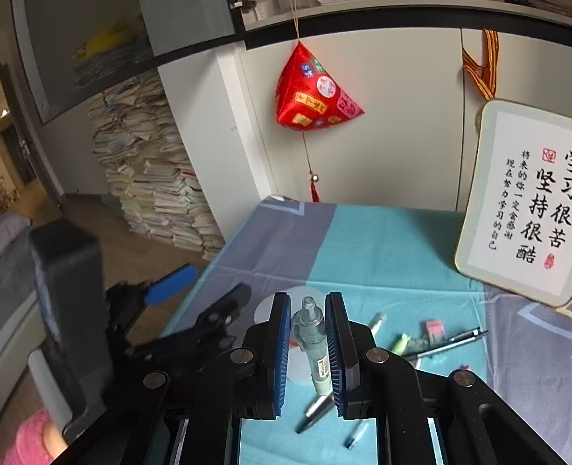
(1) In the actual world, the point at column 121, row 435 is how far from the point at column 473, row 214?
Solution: 15.6 inches
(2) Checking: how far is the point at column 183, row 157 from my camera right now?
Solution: 39.1 inches
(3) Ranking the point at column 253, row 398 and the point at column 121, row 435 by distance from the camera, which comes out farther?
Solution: The point at column 253, row 398
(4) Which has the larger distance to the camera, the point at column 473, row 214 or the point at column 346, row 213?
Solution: The point at column 346, row 213
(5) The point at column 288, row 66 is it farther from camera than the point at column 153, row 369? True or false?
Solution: True
